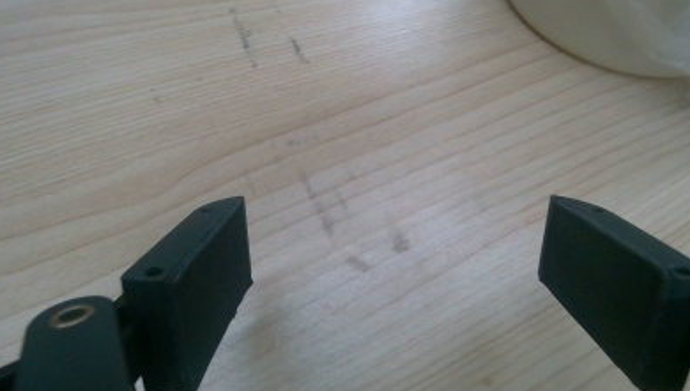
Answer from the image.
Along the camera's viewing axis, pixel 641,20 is 14.5 cm out.
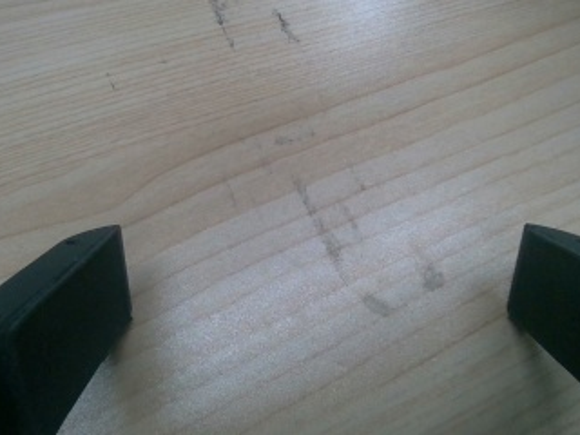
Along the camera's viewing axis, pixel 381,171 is 11.6 cm out.
